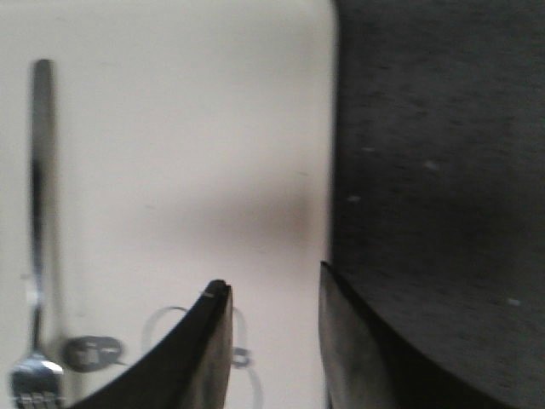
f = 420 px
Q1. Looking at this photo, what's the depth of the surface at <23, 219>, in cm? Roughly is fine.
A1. Around 20 cm.

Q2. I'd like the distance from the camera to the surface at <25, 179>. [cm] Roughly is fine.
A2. 20 cm.

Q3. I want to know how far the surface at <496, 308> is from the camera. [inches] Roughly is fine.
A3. 8 in.

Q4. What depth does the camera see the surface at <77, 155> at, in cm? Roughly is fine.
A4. 20 cm or so.

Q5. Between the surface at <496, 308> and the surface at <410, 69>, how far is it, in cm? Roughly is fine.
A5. approx 12 cm

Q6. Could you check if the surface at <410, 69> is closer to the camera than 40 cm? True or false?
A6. true

